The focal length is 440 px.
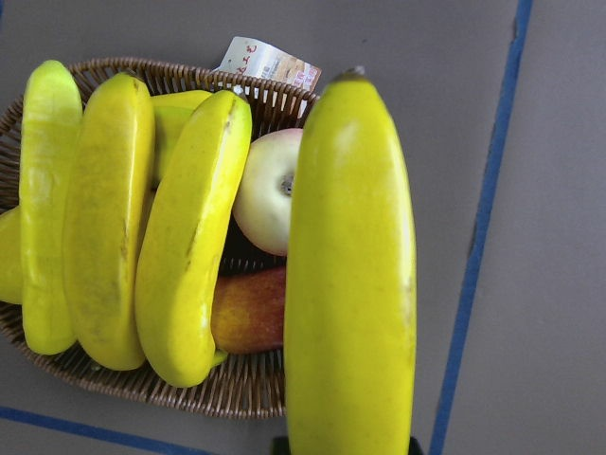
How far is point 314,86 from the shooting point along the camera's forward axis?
332 millimetres

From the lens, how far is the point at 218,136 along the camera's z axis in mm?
238

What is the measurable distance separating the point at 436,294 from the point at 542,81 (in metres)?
0.175

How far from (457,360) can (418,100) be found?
0.653 ft

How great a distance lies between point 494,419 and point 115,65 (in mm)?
378

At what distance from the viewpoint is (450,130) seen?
1.076 feet

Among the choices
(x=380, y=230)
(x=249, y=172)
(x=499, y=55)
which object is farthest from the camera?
(x=499, y=55)

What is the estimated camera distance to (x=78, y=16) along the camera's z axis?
34.6 cm

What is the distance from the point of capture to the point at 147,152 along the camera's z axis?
0.811 feet

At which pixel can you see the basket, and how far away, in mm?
[247,393], 296 mm

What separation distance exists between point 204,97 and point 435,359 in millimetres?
254

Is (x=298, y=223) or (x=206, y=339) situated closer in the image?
(x=298, y=223)

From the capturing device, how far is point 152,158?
0.861ft

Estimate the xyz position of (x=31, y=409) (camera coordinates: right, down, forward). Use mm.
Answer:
(-225, 152, 360)

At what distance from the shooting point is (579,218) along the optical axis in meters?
0.324

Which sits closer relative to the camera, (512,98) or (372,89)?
(372,89)

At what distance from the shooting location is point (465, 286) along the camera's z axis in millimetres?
332

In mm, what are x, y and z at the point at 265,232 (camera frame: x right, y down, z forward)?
(-23, 4, 265)
